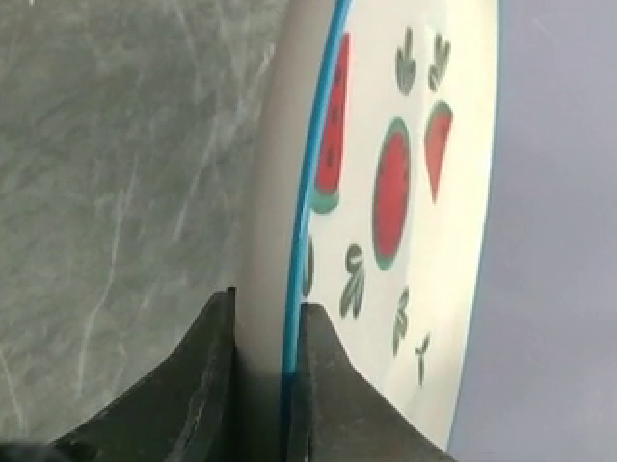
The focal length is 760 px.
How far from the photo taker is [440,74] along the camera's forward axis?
244 mm

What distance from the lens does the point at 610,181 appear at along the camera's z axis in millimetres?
531

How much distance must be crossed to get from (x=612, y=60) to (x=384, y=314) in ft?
1.200

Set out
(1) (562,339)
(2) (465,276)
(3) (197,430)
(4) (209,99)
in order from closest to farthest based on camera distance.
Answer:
(3) (197,430)
(2) (465,276)
(4) (209,99)
(1) (562,339)

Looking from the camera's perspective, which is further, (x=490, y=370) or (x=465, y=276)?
(x=490, y=370)

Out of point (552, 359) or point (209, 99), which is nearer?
point (209, 99)

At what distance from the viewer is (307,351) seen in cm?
11.3

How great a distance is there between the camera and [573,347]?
1.918 feet

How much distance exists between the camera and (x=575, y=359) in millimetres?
586

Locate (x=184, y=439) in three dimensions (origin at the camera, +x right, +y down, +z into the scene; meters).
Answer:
(-0.013, 0.022, 0.081)

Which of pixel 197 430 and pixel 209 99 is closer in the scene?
pixel 197 430

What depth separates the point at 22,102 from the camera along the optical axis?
13.75 inches

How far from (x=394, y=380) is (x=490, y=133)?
0.105 m

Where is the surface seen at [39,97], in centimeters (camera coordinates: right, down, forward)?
(-12.8, -6.4, 35.7)

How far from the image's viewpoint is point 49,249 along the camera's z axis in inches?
14.52

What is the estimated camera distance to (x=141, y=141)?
413mm

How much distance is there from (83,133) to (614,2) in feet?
1.148

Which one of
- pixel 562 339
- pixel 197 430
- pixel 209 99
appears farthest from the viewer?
pixel 562 339

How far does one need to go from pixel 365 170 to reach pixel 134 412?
108 mm

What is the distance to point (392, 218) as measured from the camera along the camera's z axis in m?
0.216

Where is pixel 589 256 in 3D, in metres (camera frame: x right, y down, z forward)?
(0.207, 0.019, 0.556)

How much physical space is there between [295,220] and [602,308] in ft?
1.669

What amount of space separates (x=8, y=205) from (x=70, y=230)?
38 millimetres
